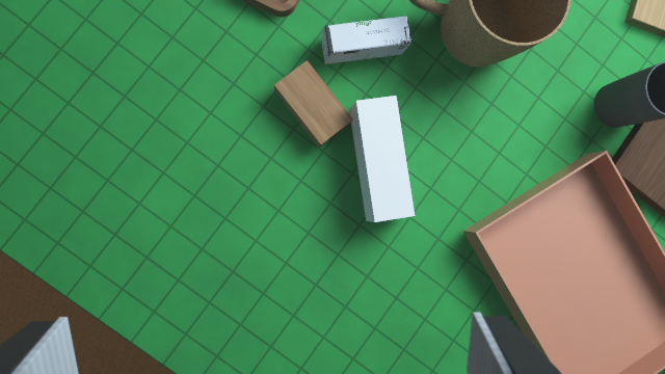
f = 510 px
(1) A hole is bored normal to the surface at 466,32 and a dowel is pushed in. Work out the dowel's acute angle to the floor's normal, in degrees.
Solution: 87
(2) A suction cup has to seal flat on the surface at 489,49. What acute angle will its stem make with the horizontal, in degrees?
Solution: 3
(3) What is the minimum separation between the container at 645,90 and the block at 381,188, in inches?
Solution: 7.9
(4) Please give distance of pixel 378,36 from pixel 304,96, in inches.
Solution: 3.2
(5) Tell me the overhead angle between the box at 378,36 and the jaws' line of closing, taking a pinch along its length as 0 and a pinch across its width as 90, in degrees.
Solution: 9
